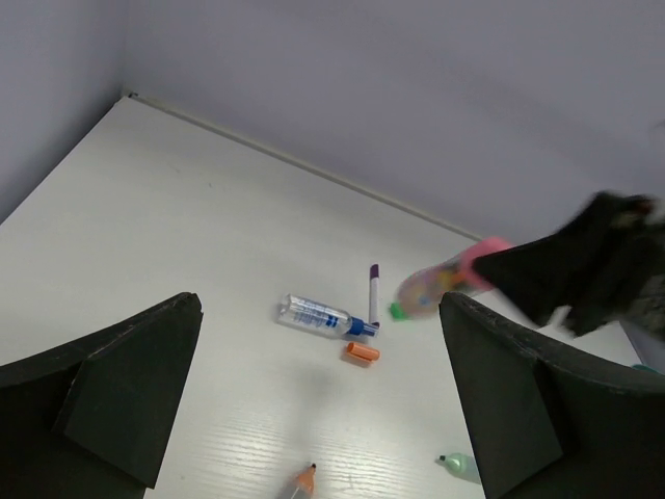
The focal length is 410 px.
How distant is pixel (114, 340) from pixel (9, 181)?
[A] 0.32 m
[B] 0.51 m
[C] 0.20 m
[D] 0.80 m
B
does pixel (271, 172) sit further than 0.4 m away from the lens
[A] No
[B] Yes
B
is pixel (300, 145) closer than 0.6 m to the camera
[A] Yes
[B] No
B
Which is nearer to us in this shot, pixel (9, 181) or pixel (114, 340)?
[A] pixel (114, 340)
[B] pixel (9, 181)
A
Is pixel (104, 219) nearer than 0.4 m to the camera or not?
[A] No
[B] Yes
A
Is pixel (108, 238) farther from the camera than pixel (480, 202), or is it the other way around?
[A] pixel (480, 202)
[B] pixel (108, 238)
A
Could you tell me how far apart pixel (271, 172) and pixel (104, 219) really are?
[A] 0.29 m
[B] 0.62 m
A
